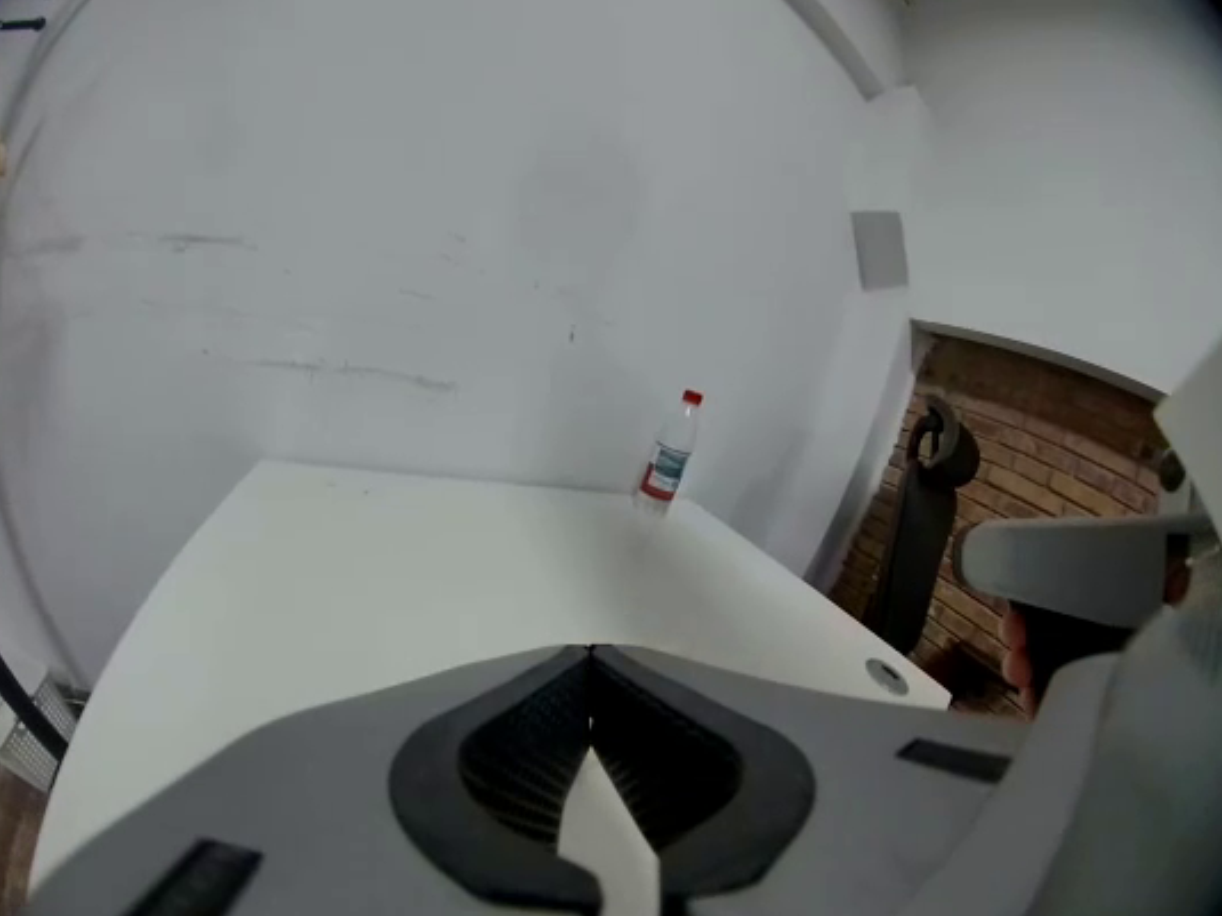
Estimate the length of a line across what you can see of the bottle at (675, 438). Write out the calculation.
True size: about 22.2 cm
Opposite edges: (649, 509), (693, 392)
Size in the image = sqrt((693 - 649)^2 + (509 - 392)^2) = 125 px
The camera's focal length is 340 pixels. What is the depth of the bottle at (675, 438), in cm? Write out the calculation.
Distance = focal length * true size / size in the image = 340 * 22.2 / 125 = 60.4 cm
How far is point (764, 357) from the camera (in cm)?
74.8
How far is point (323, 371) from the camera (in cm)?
40.2
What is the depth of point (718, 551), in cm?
56.2
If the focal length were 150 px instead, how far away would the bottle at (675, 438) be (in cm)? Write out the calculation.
Distance = focal length * true size / size in the image = 150 * 22.2 / 125 = 26.6 cm
